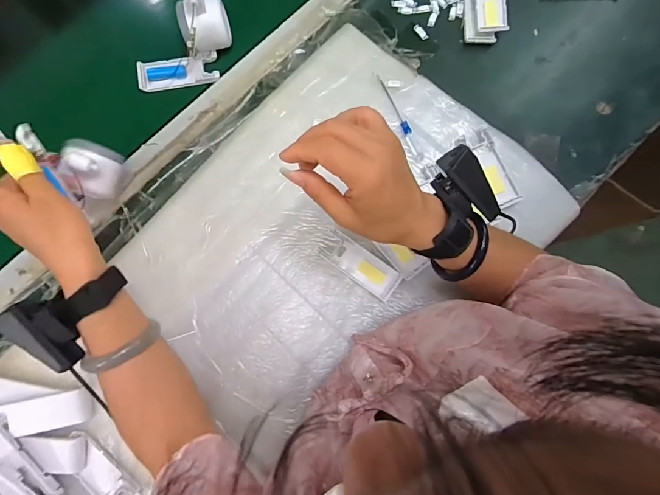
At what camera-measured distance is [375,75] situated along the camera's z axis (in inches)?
19.00

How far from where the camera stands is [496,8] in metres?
0.49

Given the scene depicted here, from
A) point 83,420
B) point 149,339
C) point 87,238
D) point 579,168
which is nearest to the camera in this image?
point 87,238

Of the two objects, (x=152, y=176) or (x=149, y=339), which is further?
(x=152, y=176)

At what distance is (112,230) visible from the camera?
0.46 m

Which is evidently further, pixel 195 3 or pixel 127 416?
pixel 195 3

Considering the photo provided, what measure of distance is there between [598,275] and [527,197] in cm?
13.8

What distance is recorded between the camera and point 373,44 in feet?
1.60

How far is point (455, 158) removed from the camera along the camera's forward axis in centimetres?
31.1

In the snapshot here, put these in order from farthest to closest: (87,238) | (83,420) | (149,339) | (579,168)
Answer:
1. (579,168)
2. (83,420)
3. (149,339)
4. (87,238)

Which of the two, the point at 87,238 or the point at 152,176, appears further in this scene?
the point at 152,176

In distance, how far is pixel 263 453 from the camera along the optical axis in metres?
0.41

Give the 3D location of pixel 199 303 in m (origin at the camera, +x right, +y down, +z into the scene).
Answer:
(-0.160, 0.069, 0.449)

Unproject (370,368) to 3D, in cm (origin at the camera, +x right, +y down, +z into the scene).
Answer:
(4.0, 12.1, 36.6)

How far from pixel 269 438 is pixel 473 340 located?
0.26 metres

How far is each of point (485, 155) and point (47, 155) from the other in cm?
48.4

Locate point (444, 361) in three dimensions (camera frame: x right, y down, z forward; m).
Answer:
(0.095, 0.095, 0.303)

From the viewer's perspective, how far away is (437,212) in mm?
313

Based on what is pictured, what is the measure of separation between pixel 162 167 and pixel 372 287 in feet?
1.01

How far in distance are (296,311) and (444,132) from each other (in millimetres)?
295

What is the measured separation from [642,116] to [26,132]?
69.9 centimetres

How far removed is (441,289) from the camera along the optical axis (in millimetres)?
430

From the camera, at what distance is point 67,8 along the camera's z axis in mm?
654
